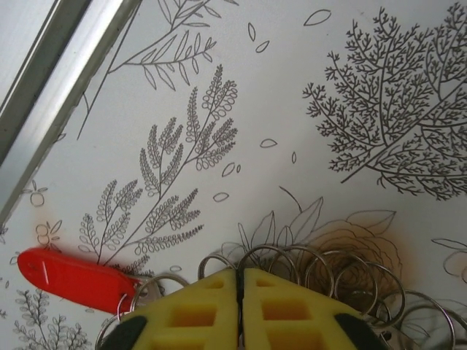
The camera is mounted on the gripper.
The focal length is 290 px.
1. Estimate the actual length of the red tag. Tell me briefly.
About 4.8 cm, I think.
